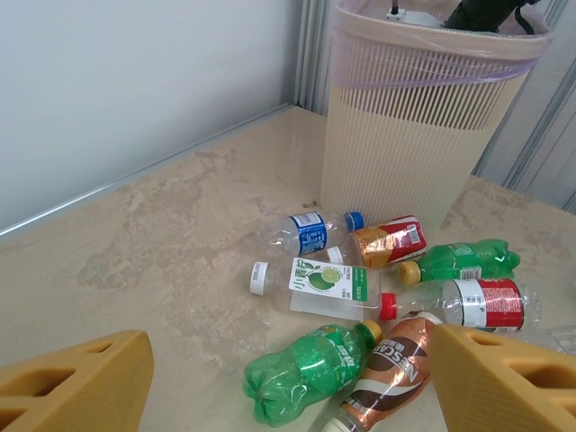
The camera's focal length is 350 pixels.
how long is the white-and-green label at (x=337, y=281) actually, not in the image
Reply in plain English.

The estimated length of the white-and-green label at (x=337, y=281) is 9.1 centimeters.

Tell me which of the green plastic bottle at (x=289, y=380) and the white-and-green label at (x=337, y=281) is more distant from the lens. Reply in plain English.

Depth comparison of the green plastic bottle at (x=289, y=380) and the white-and-green label at (x=337, y=281): the farther is the white-and-green label.

Depth-wise, the ribbed beige bin or the blue label at (x=312, y=236): which comes first? Reply in plain English.

Between the ribbed beige bin and the blue label at (x=312, y=236), the one closer to the camera is the ribbed beige bin.

width of the red label at (x=505, y=306)? Reply in plain English.

A gripper closing on the red label at (x=505, y=306) needs an opening of about 3.9 centimeters.

The red label at (x=505, y=306) — depth? Reply in plain English.

The picture puts the red label at (x=505, y=306) at a depth of 38.4 centimeters.

